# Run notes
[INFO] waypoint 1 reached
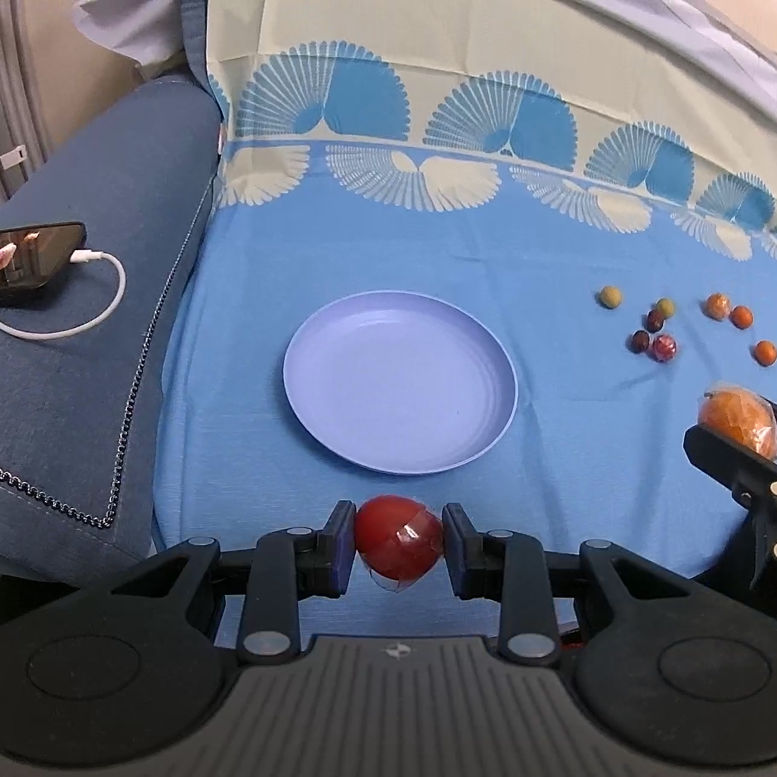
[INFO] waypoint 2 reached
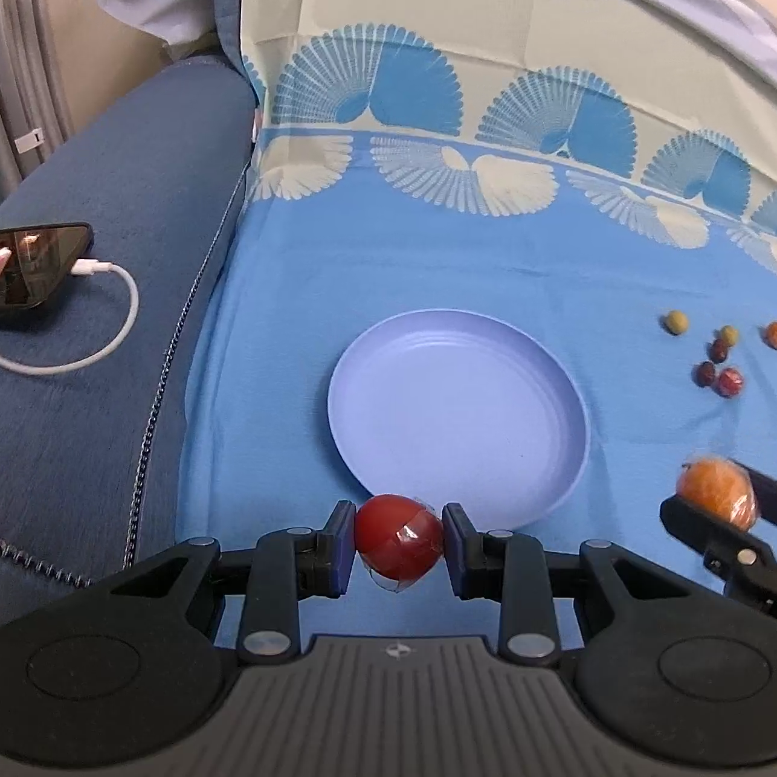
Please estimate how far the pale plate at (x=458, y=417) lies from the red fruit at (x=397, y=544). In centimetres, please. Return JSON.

{"answer_cm": 22.1}

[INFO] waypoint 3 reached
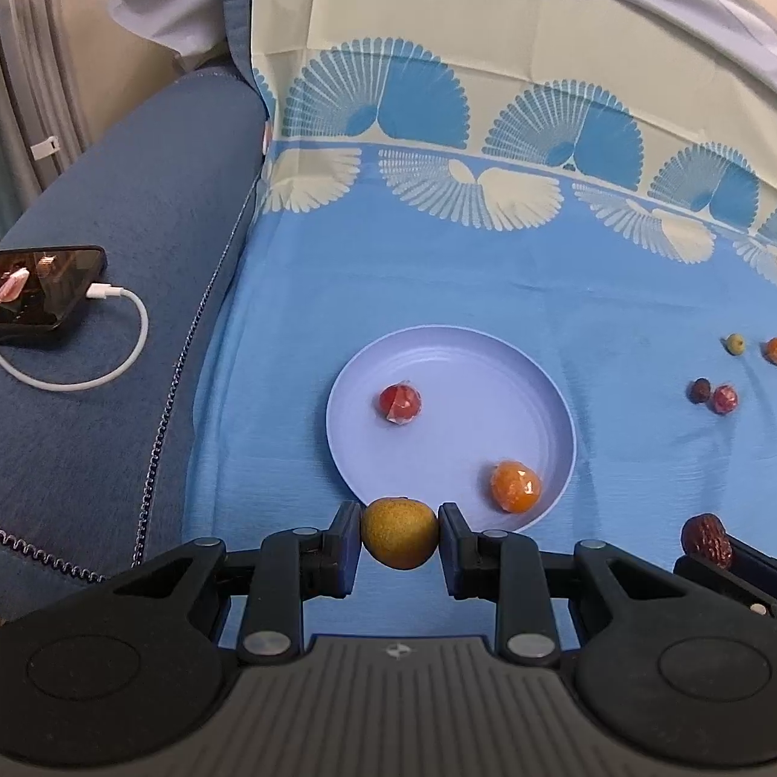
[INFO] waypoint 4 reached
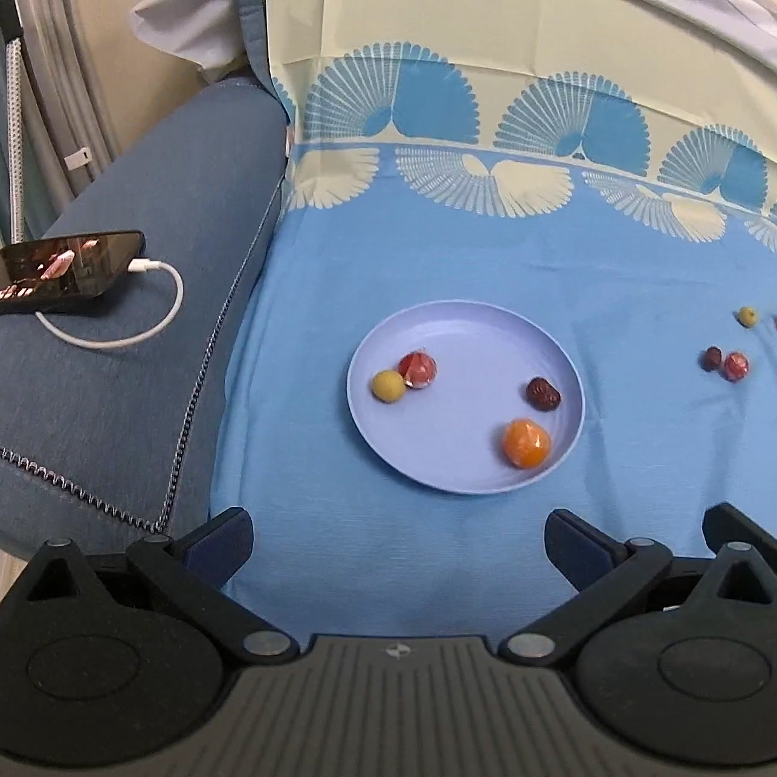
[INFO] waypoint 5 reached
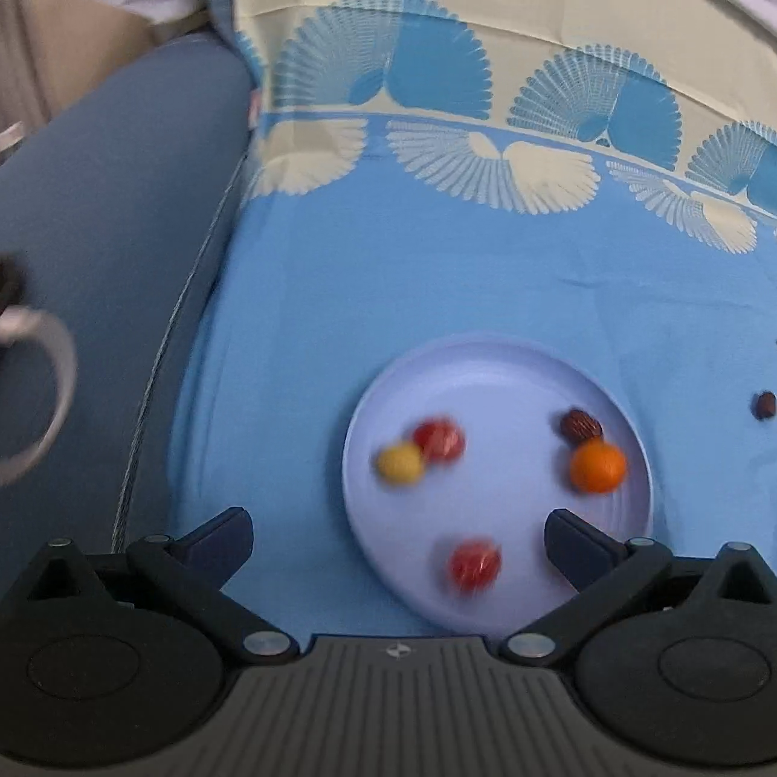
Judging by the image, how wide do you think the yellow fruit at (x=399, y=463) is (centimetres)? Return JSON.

{"answer_cm": 2.9}

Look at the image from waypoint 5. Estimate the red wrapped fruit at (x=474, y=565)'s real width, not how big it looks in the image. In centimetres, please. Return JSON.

{"answer_cm": 3.3}

